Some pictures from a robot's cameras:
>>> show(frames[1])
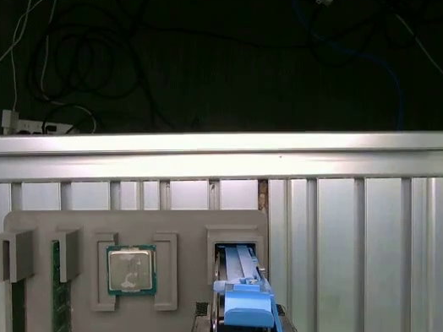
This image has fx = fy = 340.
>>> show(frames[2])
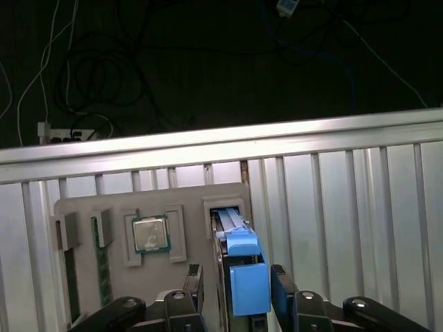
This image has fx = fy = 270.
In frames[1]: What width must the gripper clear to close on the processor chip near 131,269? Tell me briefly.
Something like 1.4 inches.

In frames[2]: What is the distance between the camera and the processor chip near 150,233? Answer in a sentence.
I'd estimate 11.0 inches.

